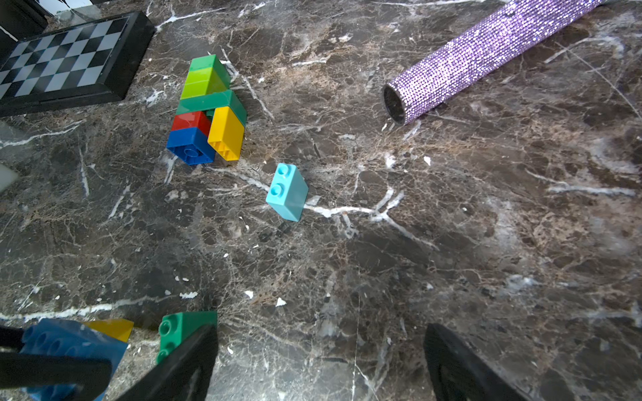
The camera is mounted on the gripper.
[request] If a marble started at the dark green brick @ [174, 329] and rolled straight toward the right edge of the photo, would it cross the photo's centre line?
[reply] Yes
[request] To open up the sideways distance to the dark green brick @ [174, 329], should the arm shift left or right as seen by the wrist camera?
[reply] Right
